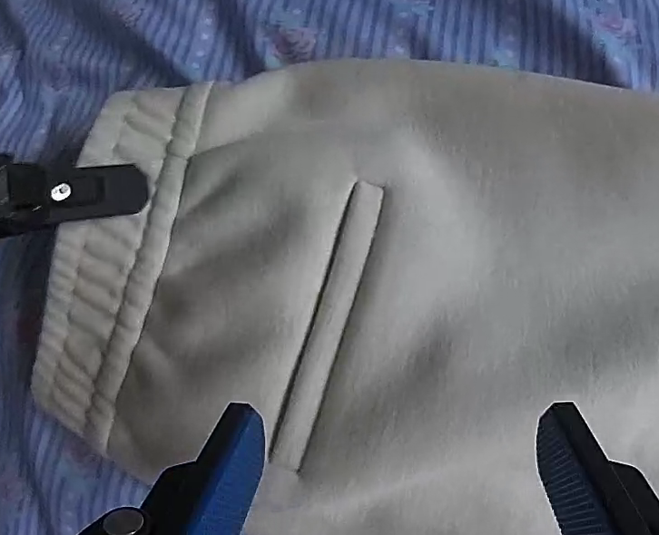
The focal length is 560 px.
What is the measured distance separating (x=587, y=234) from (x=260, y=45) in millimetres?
167

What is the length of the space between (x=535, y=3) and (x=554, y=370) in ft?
0.541

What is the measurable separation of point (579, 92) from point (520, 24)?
54 mm

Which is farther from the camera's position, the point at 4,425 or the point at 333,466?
the point at 4,425

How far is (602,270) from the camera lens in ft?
0.607

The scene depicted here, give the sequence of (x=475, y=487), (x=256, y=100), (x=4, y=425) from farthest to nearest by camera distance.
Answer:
1. (x=4, y=425)
2. (x=256, y=100)
3. (x=475, y=487)

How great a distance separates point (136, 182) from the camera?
8.02 inches

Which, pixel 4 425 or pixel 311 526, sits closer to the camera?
pixel 311 526

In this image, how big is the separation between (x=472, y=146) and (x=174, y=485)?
158 mm

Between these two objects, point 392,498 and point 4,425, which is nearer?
point 392,498

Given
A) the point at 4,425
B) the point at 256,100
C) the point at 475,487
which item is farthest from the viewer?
the point at 4,425

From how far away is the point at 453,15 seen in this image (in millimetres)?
235

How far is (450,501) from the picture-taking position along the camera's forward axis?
0.589ft

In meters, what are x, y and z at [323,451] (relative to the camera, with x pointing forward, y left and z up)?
(0.184, 0.003, -0.062)

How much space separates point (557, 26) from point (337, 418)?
191mm

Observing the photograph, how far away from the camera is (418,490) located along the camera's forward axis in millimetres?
181

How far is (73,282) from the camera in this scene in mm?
208

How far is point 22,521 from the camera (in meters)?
0.235

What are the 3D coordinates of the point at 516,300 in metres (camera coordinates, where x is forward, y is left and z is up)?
(0.187, -0.064, -0.012)

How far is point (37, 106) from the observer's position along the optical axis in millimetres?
278

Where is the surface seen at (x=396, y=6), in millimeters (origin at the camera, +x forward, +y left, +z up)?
(241, -29, 121)

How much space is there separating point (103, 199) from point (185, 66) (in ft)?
0.311

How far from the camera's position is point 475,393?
18.3 centimetres
